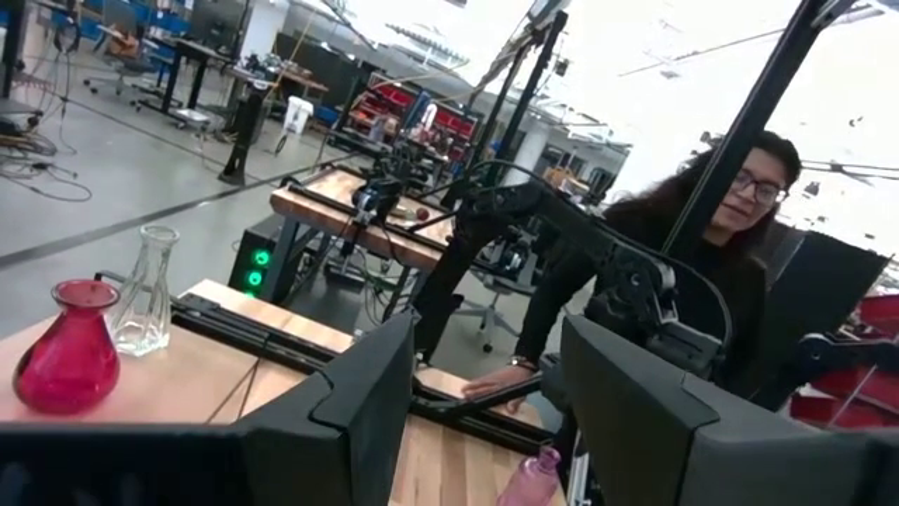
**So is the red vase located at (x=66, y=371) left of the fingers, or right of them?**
left

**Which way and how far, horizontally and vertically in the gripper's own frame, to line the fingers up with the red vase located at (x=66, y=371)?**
319 mm to the left, 153 mm down

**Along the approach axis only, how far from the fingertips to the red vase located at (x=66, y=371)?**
209 mm

